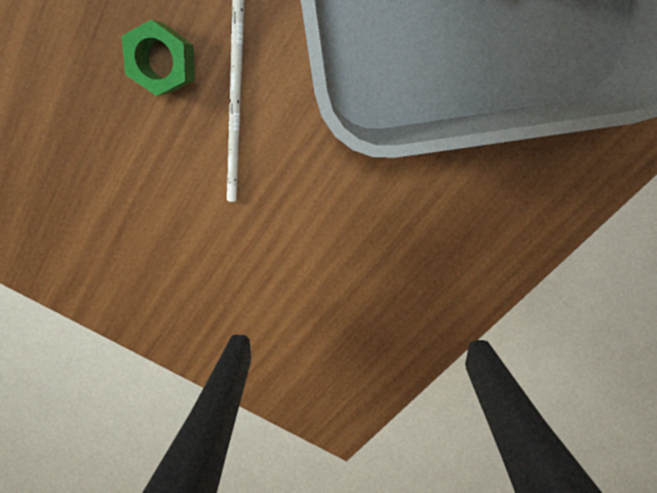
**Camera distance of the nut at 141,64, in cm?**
26.1

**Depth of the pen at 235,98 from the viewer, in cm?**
27.4

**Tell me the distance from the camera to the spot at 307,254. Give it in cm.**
33.1

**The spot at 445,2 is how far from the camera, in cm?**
25.4

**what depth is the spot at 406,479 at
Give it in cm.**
135.0

